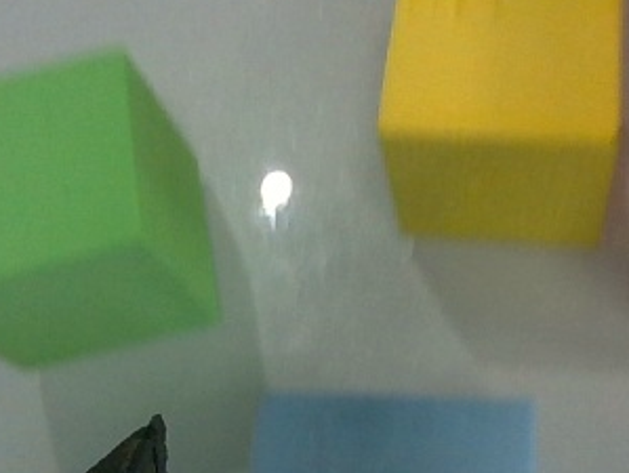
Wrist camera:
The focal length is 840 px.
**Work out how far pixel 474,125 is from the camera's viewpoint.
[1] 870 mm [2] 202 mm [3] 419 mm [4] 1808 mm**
2

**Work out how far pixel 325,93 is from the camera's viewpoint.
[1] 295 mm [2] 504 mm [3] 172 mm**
1

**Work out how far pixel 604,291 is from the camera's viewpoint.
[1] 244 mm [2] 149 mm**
1

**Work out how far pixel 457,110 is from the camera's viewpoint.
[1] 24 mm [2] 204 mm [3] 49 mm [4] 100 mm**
2

